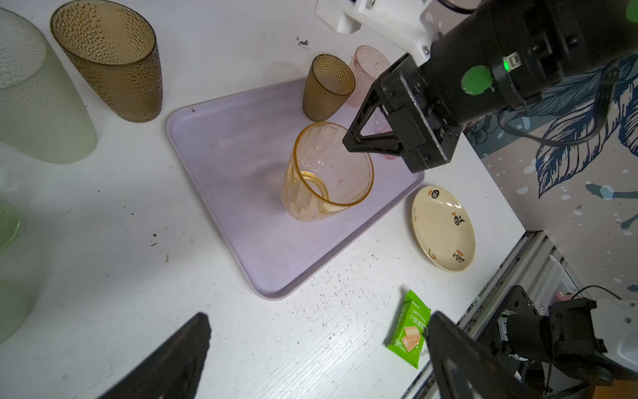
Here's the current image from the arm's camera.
how far left or right do the fingers have to go to be in line with the tray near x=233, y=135
[A] right: 0.119m
[B] left: 0.119m
-> B
Please say distance from gripper finger tip until the brown dimpled translucent plastic tumbler near x=105, y=36.
[A] 0.691m
[B] 1.390m
[C] 0.344m
-> C
Is the tray higher or lower than the gripper's aim point in the wrist camera, and by what distance?
-> up: 0.012m
How far forward of the tool tip is the tray, along the tool axis?
[A] 0.521m
[B] 0.271m
-> B
lateral offset of the cream plate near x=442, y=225 from the gripper fingers?
[A] left: 0.242m
[B] right: 0.242m
-> B
